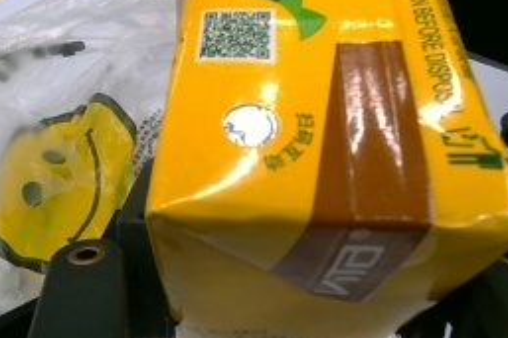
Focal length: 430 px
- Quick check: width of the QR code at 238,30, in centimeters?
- 1.1 centimeters
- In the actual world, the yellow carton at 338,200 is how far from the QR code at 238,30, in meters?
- 0.031 meters
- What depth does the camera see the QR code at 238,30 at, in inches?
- 2.6 inches
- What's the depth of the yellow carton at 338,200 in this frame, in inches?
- 2.0 inches
